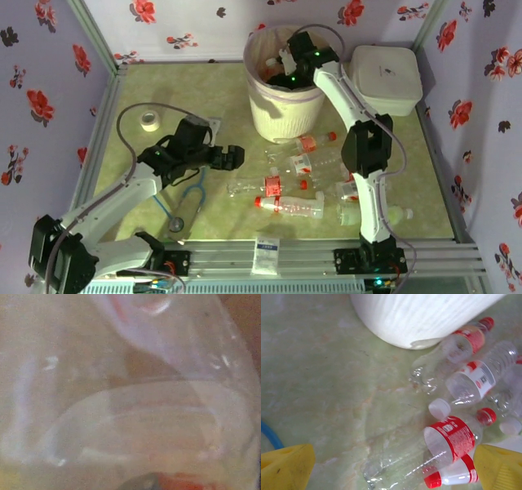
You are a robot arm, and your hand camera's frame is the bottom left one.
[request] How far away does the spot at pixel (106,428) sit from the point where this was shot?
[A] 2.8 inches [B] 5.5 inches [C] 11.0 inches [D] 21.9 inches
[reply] C
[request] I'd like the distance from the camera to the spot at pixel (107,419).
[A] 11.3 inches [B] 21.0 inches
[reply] A
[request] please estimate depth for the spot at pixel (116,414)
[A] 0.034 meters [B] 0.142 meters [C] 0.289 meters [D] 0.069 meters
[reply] C
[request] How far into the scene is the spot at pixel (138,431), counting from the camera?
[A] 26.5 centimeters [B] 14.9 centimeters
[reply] A
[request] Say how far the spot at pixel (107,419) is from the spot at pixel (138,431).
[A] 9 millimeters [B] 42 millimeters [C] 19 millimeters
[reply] B
